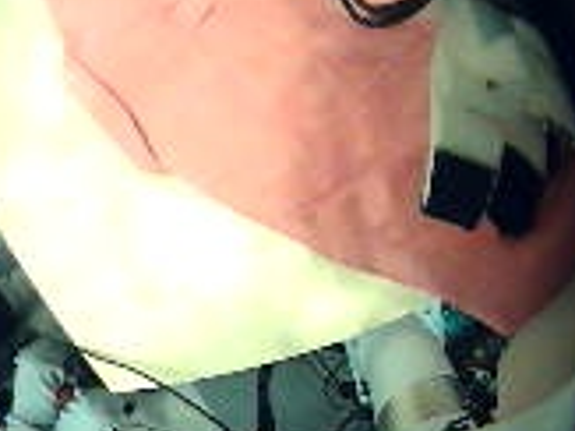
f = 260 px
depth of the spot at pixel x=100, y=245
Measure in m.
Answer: The depth is 0.254 m.
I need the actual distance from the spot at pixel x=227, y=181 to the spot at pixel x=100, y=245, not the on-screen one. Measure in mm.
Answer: Somewhere around 175 mm.
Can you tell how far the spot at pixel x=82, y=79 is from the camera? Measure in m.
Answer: It's about 0.199 m away.
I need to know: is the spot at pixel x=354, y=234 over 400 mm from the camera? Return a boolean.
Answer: false
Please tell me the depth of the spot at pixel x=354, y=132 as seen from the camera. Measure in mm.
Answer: 232 mm, roughly.
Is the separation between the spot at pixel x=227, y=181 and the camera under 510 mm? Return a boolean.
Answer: true
